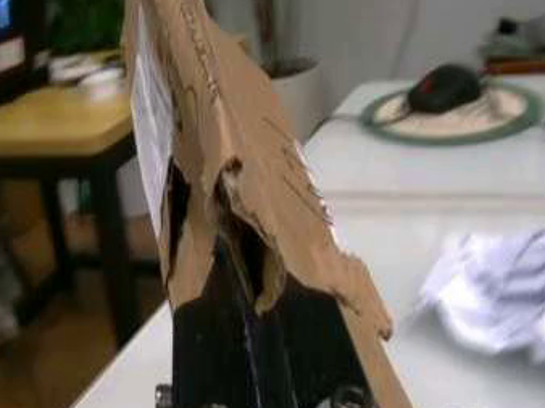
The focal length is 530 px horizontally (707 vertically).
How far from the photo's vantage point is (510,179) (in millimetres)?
564

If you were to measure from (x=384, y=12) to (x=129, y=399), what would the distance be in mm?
2371

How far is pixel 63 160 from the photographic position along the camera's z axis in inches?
41.72

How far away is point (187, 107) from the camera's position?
14.3cm

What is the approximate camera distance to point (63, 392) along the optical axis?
1672mm

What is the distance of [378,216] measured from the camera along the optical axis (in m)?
0.533

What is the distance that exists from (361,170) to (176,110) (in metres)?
0.499

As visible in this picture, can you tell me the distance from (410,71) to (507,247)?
7.150ft

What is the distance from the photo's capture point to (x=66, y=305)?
6.956ft

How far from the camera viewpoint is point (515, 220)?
499mm

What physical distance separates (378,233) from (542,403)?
205 millimetres

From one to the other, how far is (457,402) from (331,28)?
2418mm

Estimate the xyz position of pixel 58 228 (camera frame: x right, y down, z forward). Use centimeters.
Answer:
(-93.1, 7.5, 218.1)

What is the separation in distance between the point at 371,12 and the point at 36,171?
183.2cm

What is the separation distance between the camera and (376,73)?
2602 mm

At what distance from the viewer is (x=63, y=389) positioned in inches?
66.25

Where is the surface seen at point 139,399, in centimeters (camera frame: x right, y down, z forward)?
(-9.3, 10.3, 35.2)

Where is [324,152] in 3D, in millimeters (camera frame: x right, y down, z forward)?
(63, -47, 690)
